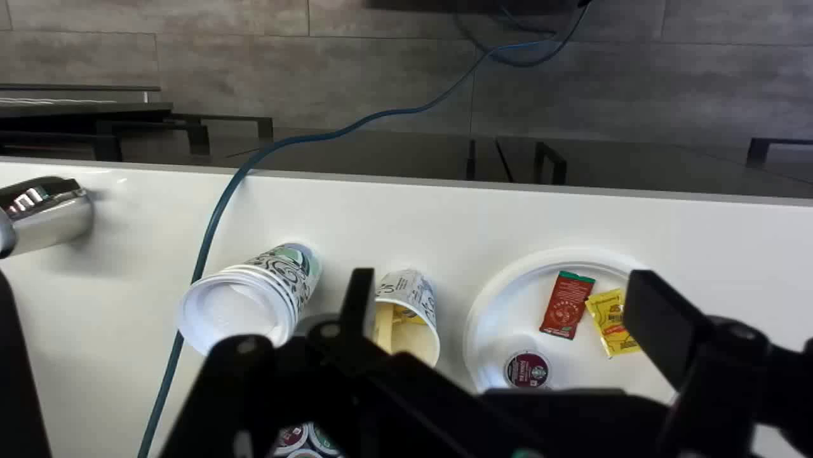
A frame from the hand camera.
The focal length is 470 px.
Measured across, the red packet comes to 36 mm.
Tip to tip, the red packet measures about 69 mm.
